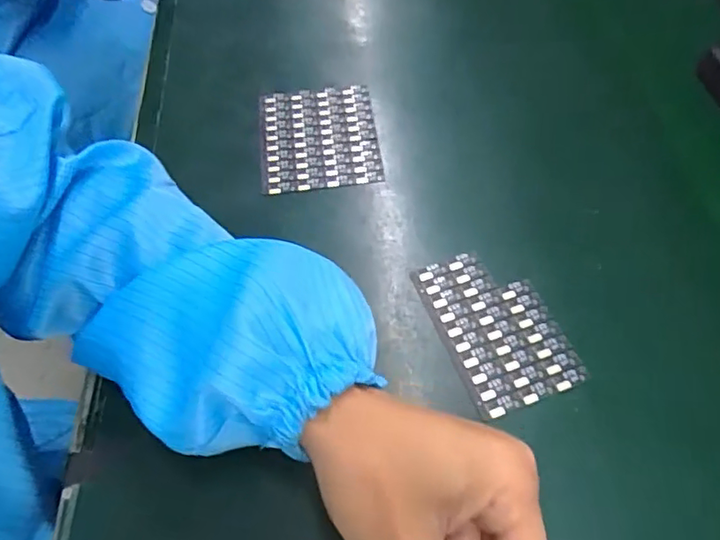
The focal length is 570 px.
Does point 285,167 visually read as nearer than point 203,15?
Yes

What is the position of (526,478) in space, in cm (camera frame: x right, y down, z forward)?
(6.1, 7.6, 20.7)

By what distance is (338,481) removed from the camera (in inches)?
8.20

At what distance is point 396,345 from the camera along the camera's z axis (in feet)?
1.062

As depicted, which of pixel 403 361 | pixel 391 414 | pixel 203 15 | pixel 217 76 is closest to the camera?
pixel 391 414

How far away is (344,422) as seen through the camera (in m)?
0.215

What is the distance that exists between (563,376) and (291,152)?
234mm

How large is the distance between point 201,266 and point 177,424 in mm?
68

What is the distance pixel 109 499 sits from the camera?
0.290 m

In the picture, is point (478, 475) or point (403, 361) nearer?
point (478, 475)

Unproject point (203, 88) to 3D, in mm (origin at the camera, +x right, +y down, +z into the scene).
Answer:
(-123, -143, 452)

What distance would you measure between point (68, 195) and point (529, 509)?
0.251 meters

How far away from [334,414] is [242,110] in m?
0.288

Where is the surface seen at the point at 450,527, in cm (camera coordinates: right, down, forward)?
(3.4, 9.6, 21.1)

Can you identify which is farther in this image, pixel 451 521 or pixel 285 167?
pixel 285 167

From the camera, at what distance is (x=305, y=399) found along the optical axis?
0.217 meters

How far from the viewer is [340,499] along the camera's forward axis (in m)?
0.209

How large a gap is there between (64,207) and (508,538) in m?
0.247

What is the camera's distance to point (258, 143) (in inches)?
16.15

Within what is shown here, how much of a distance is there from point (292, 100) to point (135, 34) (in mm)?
432

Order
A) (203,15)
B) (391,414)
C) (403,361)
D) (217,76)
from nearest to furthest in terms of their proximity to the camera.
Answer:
(391,414)
(403,361)
(217,76)
(203,15)

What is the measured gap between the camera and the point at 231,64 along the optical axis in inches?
18.07

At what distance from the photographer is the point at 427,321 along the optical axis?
1.081 feet
